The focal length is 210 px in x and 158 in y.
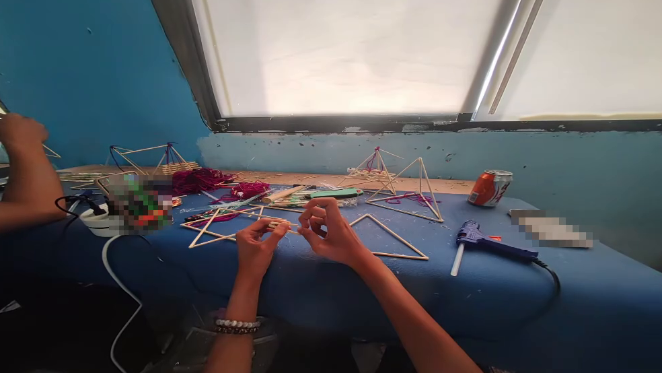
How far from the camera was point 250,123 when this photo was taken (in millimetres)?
898

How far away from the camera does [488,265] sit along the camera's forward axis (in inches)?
13.55

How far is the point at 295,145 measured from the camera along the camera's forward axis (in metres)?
0.90

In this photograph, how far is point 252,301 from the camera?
28.9 cm

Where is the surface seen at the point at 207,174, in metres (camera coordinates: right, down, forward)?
(-0.430, -0.055, 0.717)

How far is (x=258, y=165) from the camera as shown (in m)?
0.98

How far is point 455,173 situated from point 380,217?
552 millimetres

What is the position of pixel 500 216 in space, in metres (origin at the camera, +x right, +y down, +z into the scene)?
(0.401, 0.095, 0.533)

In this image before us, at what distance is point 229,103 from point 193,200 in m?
0.56

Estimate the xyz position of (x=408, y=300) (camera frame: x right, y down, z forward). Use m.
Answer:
(0.102, 0.200, 0.273)

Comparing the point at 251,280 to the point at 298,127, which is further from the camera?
the point at 298,127

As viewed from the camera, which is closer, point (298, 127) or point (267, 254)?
point (267, 254)

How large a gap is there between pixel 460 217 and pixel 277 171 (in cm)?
74.1

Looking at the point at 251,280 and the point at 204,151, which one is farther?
the point at 204,151

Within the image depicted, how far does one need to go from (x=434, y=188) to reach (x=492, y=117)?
357 millimetres

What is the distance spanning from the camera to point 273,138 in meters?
0.91

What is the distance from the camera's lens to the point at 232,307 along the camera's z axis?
0.27 meters

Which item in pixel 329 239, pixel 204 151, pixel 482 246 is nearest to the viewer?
pixel 329 239

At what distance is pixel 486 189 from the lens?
1.856 feet

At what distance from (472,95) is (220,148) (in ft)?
3.25

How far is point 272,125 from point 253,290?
2.642 ft

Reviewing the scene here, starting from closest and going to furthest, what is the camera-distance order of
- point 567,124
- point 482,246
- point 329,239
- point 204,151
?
point 329,239
point 482,246
point 567,124
point 204,151

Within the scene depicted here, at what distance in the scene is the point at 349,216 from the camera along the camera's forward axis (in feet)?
1.65
